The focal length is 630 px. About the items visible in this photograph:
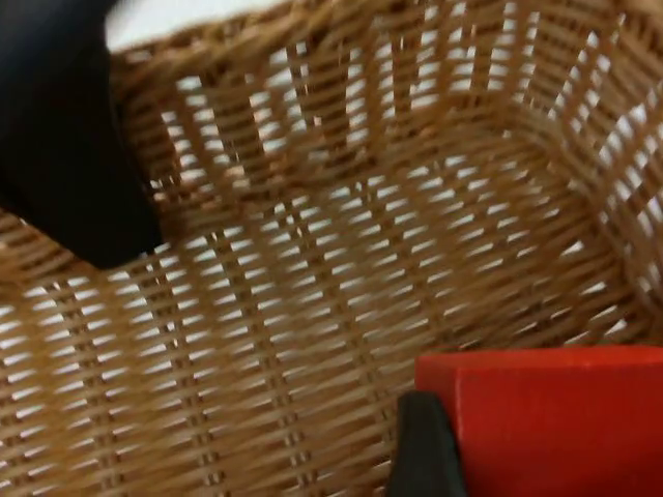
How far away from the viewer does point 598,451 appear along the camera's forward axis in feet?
0.336

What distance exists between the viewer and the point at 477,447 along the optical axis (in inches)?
4.06

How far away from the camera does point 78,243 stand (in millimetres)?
173

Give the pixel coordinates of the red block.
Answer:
(558, 420)

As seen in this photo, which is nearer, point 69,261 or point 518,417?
point 518,417

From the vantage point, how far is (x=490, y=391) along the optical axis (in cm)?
10.5

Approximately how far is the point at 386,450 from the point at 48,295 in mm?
113

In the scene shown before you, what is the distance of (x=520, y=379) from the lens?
106 millimetres

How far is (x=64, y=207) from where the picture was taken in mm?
160

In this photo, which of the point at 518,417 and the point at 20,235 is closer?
the point at 518,417

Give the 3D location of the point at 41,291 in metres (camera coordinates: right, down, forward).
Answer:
(-0.089, 0.008, 0.196)

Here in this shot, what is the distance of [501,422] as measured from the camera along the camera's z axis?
0.103 m

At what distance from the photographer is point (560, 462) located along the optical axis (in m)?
0.102

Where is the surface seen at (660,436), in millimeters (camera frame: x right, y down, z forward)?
(53, 27, 102)
